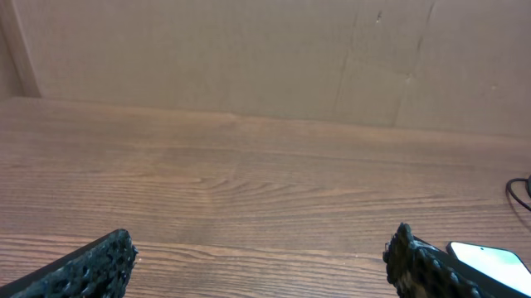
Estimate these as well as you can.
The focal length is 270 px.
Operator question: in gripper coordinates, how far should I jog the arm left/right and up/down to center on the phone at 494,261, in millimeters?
259 mm to the right and 175 mm down.
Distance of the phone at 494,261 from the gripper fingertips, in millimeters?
~344 mm.
